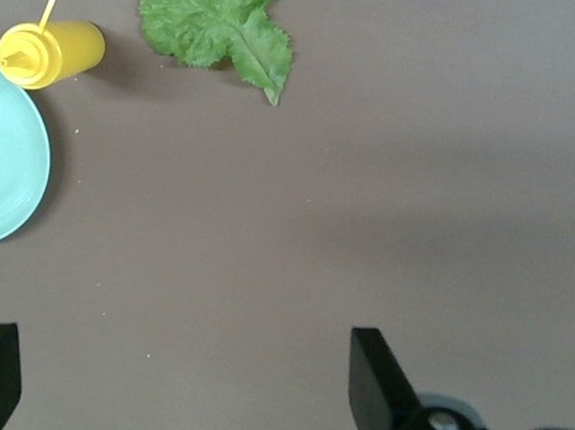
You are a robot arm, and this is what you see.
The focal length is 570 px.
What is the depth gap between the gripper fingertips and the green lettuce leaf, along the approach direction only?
approximately 37.9 cm
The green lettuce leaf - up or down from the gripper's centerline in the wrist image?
up
